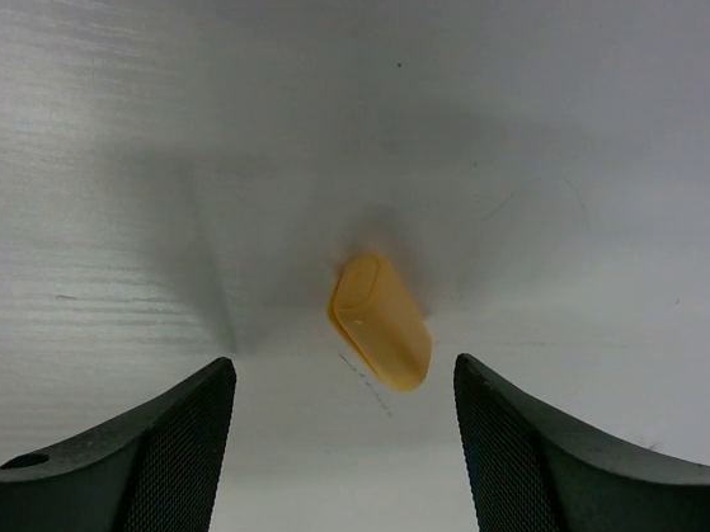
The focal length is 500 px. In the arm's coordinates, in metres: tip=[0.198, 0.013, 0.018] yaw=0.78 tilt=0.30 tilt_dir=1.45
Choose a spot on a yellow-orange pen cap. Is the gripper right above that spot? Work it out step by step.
Yellow-orange pen cap: pixel (372, 311)
Going straight down, the gripper lands at: (329, 336)
Error right in the picture ≈ 0.007 m
Error up in the picture ≈ 0.025 m
Picture right, in the arm's axes = (cos(yaw), sin(yaw)) = (cos(0.78), sin(0.78)) = (0.711, 0.703)
Picture up, in the arm's axes = (-sin(yaw), cos(yaw)) = (-0.703, 0.711)
Move = error right × picture right + error up × picture up = 0.007 × (0.711, 0.703) + 0.025 × (-0.703, 0.711) = (-0.013, 0.023) m
Target = tip + move = (0.198, 0.013) + (-0.013, 0.023) = (0.185, 0.036) m
Distance to move = √((-0.013)² + 0.023²) = 0.026 m
Lined up (within 0.02 m)? 0.026 ≥ 0.02, so no
